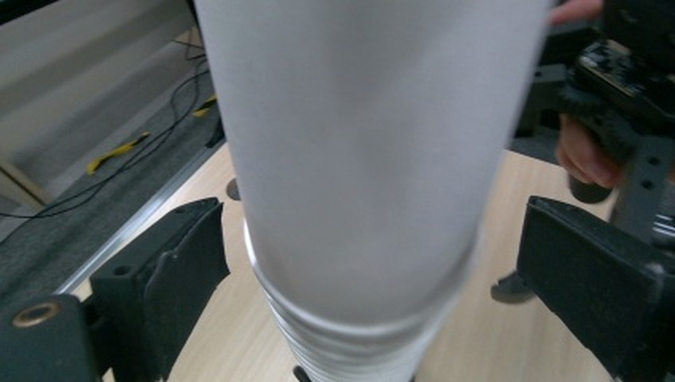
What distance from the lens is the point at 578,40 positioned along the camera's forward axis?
166mm

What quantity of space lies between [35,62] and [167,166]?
52.3cm

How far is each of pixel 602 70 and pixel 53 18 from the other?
152.6 centimetres

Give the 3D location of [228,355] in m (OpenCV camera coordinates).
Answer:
(-0.117, 0.176, 0.368)

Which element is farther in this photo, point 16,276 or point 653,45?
point 16,276

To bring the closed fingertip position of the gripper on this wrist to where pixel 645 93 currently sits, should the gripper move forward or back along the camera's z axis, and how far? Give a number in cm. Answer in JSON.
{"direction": "forward", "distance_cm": 2.8}

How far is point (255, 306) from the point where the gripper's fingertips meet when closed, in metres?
0.329

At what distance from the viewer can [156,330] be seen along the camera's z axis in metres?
0.066

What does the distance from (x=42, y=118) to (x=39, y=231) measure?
400 mm

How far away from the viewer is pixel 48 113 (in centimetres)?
122.8

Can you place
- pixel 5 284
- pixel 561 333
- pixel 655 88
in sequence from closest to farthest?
pixel 655 88 < pixel 561 333 < pixel 5 284

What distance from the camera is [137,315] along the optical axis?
0.062 m

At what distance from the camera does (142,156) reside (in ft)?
4.755

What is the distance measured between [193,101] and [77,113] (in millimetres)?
506

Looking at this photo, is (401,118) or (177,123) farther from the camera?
(177,123)

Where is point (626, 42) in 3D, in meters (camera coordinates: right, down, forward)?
(0.128, -0.066, 0.152)

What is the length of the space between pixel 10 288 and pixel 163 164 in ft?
2.041

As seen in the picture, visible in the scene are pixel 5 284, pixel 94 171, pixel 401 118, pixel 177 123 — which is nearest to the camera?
pixel 401 118

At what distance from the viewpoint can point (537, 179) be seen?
0.519m

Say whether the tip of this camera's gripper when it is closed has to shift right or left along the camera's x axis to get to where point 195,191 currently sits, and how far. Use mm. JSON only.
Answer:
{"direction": "left", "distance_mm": 220}

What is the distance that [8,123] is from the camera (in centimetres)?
112.6

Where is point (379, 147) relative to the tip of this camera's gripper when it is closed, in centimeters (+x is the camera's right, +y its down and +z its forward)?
(-0.1, -1.6, -4.3)

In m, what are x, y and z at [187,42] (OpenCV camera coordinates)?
(-0.827, -0.818, 1.882)

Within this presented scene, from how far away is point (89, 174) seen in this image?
1.383 meters

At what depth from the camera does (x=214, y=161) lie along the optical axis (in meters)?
0.546

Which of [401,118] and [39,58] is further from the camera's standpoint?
[39,58]

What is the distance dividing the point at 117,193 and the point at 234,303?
118.5 cm
